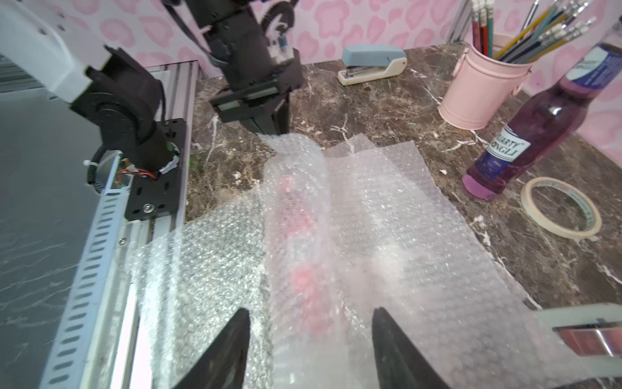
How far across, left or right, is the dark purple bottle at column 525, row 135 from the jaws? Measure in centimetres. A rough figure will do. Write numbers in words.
right by twenty-four centimetres
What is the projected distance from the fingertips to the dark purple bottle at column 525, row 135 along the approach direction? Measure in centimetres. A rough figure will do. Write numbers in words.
eighteen centimetres
